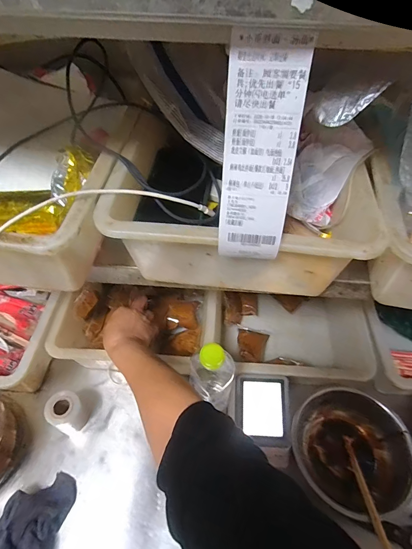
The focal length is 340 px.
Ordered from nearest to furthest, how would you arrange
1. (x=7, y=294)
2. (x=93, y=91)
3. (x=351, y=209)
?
(x=351, y=209) < (x=93, y=91) < (x=7, y=294)

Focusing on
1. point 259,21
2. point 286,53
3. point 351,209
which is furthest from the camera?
point 351,209

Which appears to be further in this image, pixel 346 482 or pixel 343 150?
pixel 346 482

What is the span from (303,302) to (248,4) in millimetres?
628

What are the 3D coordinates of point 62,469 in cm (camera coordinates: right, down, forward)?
(-23.1, 31.5, 54.0)

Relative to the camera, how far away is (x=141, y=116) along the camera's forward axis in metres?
0.459

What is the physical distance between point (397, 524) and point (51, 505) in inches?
20.32

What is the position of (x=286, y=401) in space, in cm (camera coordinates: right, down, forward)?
(12.5, 19.6, 51.6)

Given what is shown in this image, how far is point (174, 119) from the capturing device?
37.8cm

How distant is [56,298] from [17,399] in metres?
0.214

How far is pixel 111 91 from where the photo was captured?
498mm

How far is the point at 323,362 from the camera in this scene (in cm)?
65.1

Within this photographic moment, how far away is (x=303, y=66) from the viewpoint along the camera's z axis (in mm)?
227

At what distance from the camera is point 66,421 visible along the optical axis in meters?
0.539

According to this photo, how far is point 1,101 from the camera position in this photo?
47.9cm

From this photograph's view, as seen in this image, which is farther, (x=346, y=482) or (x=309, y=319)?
(x=309, y=319)

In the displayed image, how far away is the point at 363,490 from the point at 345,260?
372mm

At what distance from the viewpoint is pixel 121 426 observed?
1.907ft

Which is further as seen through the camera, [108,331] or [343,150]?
[108,331]

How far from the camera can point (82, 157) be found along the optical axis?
380 mm

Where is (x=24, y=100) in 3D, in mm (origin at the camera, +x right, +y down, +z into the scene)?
(-267, -256, 492)

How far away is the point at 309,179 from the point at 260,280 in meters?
0.133

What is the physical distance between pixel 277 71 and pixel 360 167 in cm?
19.0
